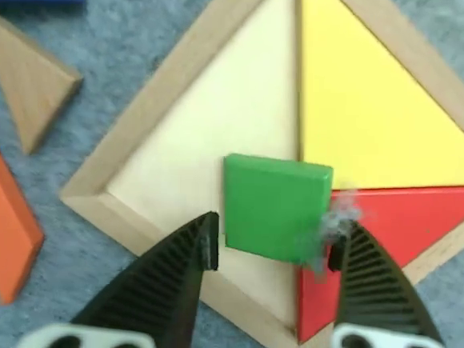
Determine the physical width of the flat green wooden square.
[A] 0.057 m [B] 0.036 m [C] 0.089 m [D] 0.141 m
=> [B]
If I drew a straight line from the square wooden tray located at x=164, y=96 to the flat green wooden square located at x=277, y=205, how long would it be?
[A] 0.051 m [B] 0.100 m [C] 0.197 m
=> [A]
